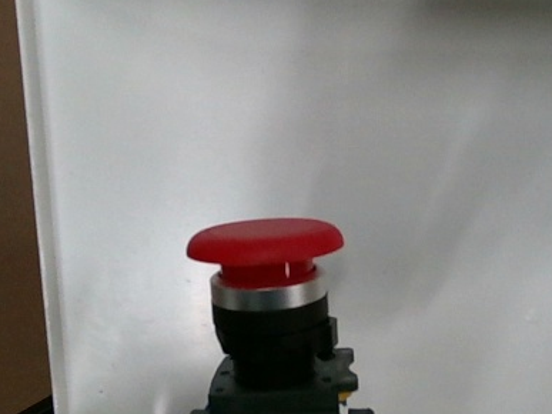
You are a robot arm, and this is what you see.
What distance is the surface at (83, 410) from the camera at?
It's 19.4 cm away.
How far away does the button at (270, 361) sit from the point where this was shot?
About 13.8 cm from the camera.
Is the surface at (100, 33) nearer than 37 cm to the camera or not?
yes
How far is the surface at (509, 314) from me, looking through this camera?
That's 20.4 cm.
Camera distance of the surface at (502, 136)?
Maybe 17.8 cm.
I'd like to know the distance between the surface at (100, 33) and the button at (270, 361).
Somewhere around 10.5 cm.
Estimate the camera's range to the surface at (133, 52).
Around 16.8 cm.
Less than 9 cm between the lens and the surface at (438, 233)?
no
